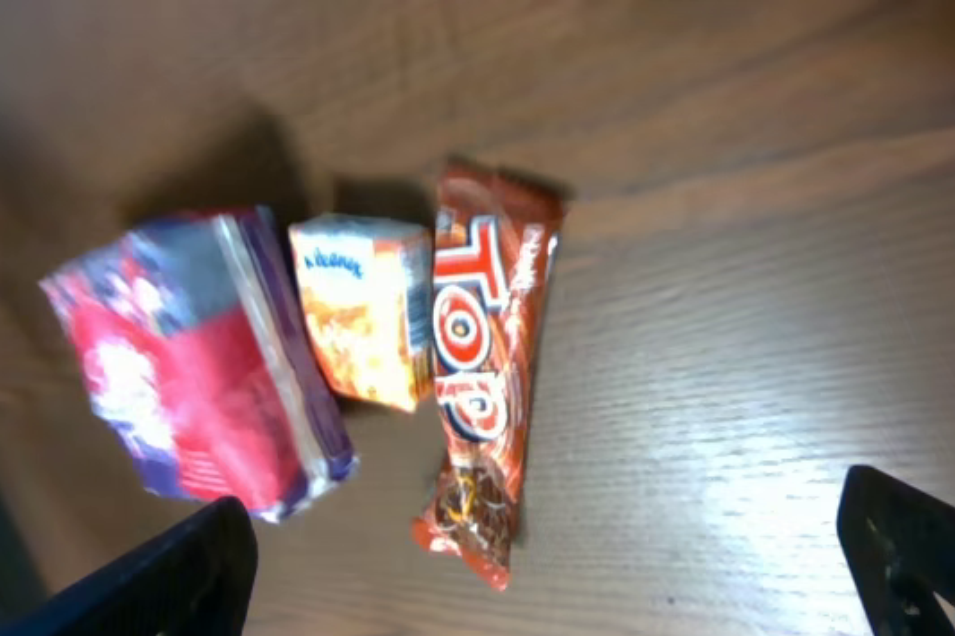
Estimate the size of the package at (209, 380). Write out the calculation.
Real size ≈ 12.0 cm
Edge pixels: (145, 227), (269, 521)
Apparent size = √((269 − 145)² + (521 − 227)²) = 319 px
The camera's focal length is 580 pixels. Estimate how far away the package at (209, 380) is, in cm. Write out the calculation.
Distance from the camera = focal length × real size / apparent size = 580 × 12.0 / 319 = 21.8 cm
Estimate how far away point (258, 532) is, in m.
0.356
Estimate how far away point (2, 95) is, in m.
0.317
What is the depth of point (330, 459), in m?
0.246
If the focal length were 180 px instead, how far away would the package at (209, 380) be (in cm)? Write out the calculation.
Distance from the camera = focal length × real size / apparent size = 180 × 12.0 / 319 = 6.8 cm
